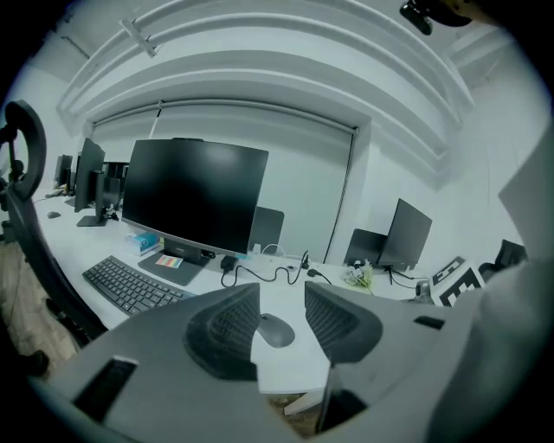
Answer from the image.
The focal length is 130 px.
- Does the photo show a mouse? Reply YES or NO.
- YES
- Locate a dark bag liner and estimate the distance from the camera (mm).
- not in the image
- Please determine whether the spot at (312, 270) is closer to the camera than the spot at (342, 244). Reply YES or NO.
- YES
